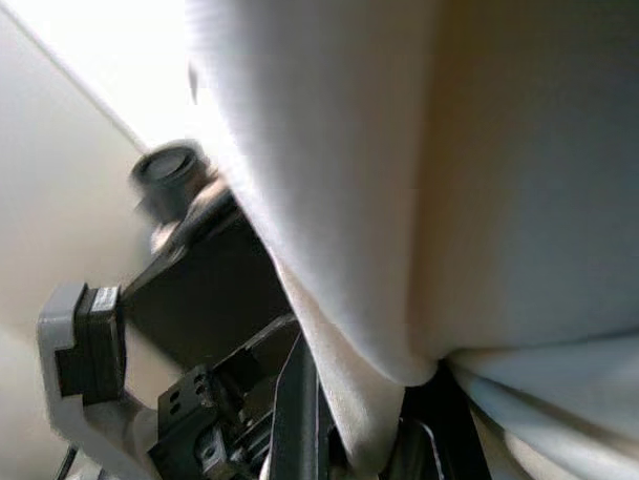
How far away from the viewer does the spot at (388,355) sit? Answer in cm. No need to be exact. 6 cm
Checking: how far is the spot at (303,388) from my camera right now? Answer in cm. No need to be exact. 7 cm
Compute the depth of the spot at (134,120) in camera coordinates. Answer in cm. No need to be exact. 92 cm
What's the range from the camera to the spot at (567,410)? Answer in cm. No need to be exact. 6 cm
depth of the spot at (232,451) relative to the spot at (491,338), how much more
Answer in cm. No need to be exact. 11 cm
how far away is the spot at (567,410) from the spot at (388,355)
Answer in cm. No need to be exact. 3 cm
